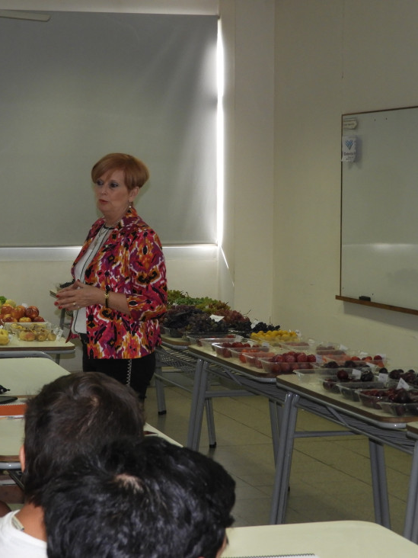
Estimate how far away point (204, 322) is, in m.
4.941
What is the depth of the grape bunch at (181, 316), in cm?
530.9
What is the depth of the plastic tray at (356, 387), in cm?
325.0
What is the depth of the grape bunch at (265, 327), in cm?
501.2
